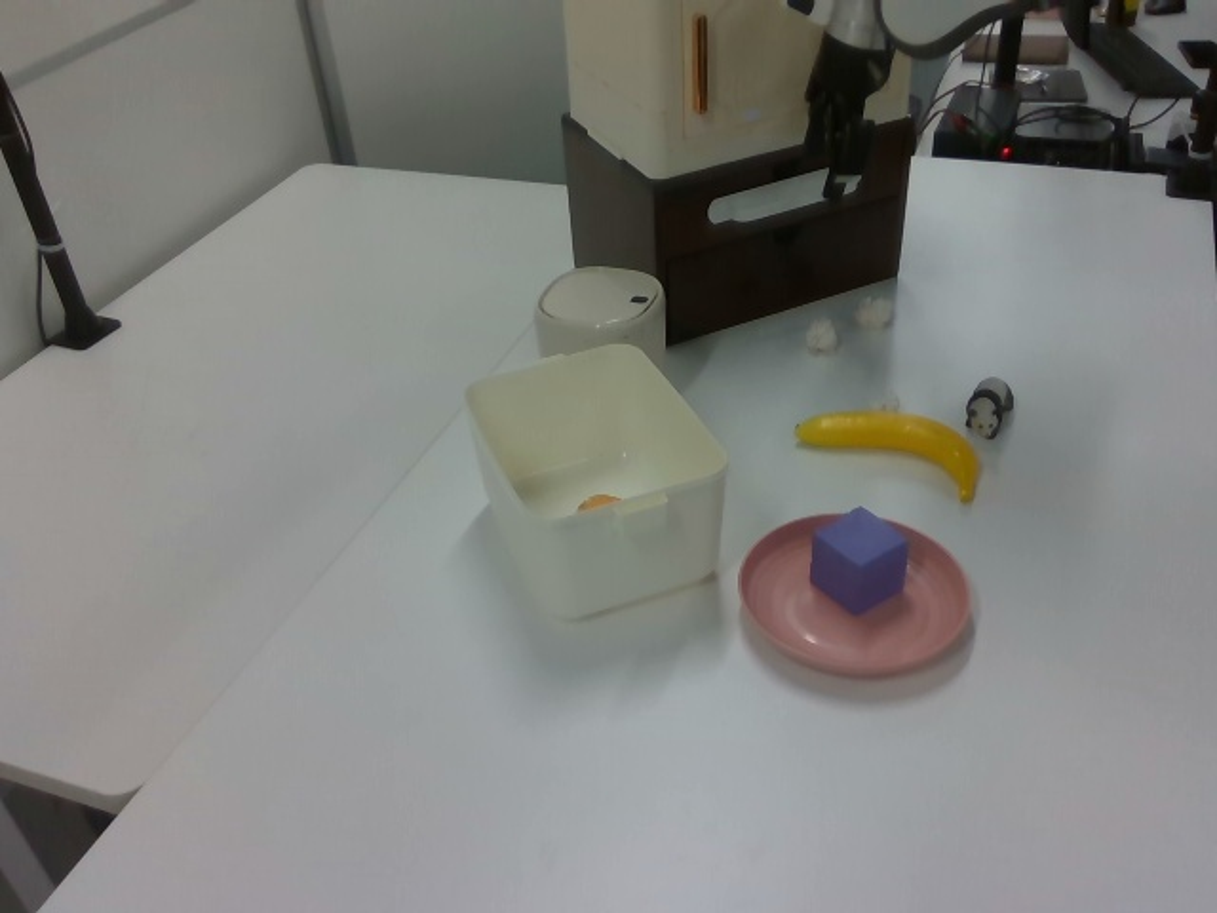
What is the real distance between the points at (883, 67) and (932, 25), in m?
0.18
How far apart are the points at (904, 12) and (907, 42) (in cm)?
2.8
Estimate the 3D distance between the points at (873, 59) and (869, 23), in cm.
4.6
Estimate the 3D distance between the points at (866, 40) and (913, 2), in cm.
15.0
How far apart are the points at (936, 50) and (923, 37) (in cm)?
2.0
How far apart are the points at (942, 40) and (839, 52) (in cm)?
17.6
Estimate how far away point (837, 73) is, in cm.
116.5
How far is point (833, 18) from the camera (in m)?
1.13
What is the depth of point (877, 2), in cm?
100.8
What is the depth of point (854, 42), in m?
1.13
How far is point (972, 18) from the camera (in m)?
0.97
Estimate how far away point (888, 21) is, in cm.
100.2
